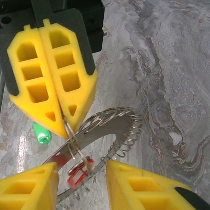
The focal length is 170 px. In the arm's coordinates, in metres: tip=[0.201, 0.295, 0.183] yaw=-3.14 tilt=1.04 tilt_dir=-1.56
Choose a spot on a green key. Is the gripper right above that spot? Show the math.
Green key: at (41, 134)
Spot straight below the gripper: (85, 200)
Error right in the image ≈ -0.069 m
Error up in the image ≈ 0.095 m
Image right, in the arm's axes = (cos(yaw), sin(yaw)) = (cos(-3.14), sin(-3.14)) = (-1.000, -0.002)
Image up, in the arm's axes = (-sin(yaw), cos(yaw)) = (0.002, -1.000)
Move = error right × image right + error up × image up = -0.069 × (-1.000, -0.002) + 0.095 × (0.002, -1.000) = (0.069, -0.095) m
Target = tip + move = (0.201, 0.295) + (0.069, -0.095) = (0.270, 0.200) m
Length of the move = √(0.069² + (-0.095)²) = 0.117 m
Lined up (within 0.02 m)? 0.117 ≥ 0.02, so no
